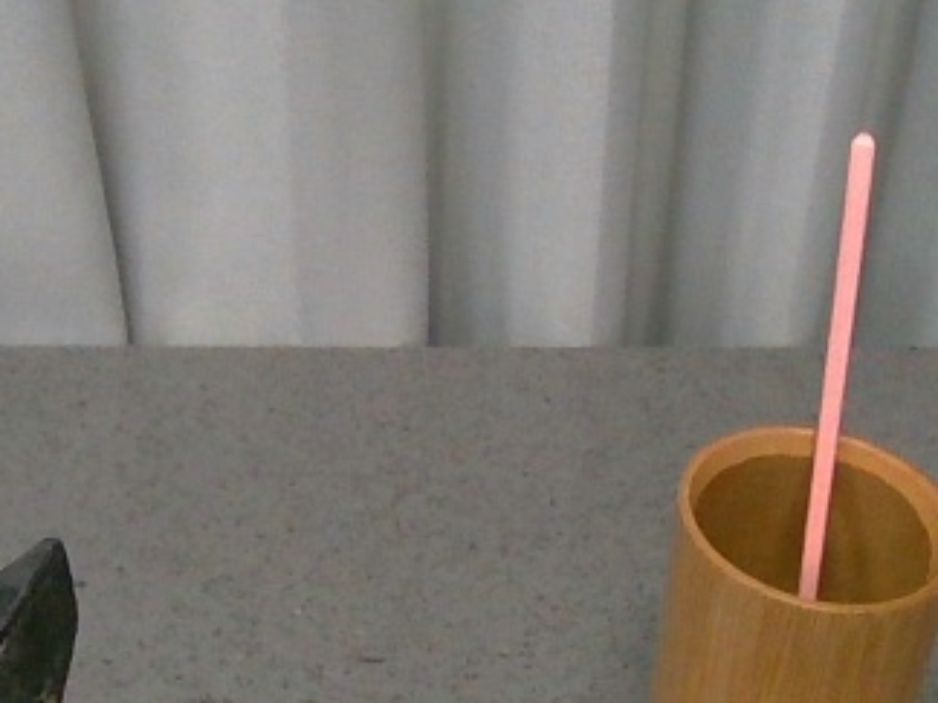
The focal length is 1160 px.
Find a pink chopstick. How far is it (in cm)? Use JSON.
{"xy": [858, 180], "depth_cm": 35.9}
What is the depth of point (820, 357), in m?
0.648
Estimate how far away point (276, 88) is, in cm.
57.0
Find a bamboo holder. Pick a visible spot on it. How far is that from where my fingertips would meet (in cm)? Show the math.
Where the fingertips would meet: at (522, 569), depth ≈ 10.0 cm
Bamboo holder: at (783, 695), depth ≈ 32.5 cm
Ahead = object depth − fingertip depth = 32.5 − 10.0 = 22.5 cm
Right of the fingertips ≈ 9.2 cm
Down from the fingertips ≈ 8.7 cm
Straight-line distance = √(ahead² + right² + down²) = √(22.5² + 9.2² + 8.7²) = 25.8 cm
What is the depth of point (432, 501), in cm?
53.7
